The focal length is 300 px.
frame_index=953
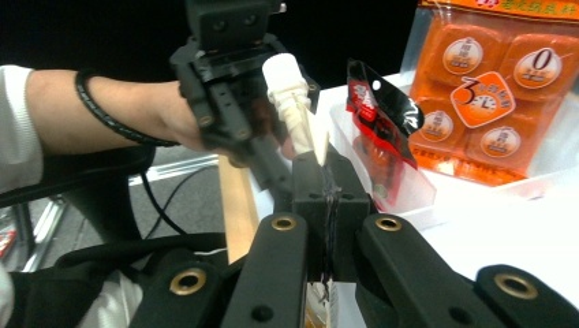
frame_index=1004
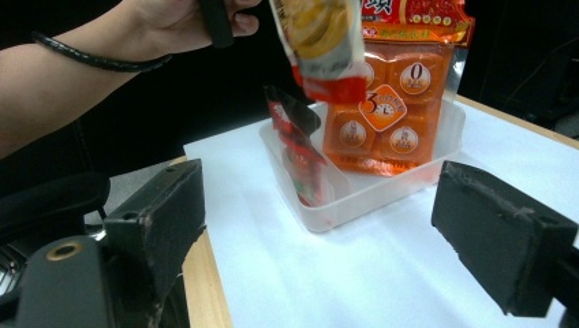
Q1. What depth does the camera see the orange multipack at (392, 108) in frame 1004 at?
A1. The orange multipack at (392, 108) in frame 1004 sits 38.7 cm from the camera.

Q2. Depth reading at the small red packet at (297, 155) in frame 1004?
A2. The small red packet at (297, 155) in frame 1004 appears at a camera distance of 33.7 cm.

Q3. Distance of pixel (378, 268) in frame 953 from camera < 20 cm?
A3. yep

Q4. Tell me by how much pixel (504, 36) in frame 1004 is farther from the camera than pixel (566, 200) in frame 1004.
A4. Seen from the camera, pixel (504, 36) in frame 1004 lies further off than pixel (566, 200) in frame 1004 by about 96.9 cm.

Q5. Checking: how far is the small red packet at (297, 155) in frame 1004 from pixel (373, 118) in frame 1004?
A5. The estimated distance from pixel (373, 118) in frame 1004 to the small red packet at (297, 155) in frame 1004 is 13.1 cm.

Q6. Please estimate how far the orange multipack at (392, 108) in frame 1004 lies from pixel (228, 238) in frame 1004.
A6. Measured in 3D, the distance from the orange multipack at (392, 108) in frame 1004 to pixel (228, 238) in frame 1004 is 26.8 cm.

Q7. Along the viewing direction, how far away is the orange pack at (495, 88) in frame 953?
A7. Measured from the camera, the orange pack at (495, 88) in frame 953 is 30.9 cm away.

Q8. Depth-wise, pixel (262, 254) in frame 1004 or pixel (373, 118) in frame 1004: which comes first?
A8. Depth-wise, of pixel (262, 254) in frame 1004 and pixel (373, 118) in frame 1004, the nearer is pixel (262, 254) in frame 1004.

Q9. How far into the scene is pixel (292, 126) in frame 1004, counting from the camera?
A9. The camera sees pixel (292, 126) in frame 1004 at a depth of 32.7 cm.

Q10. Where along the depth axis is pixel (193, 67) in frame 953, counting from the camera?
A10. From the lens, pixel (193, 67) in frame 953 is about 18.2 cm away.

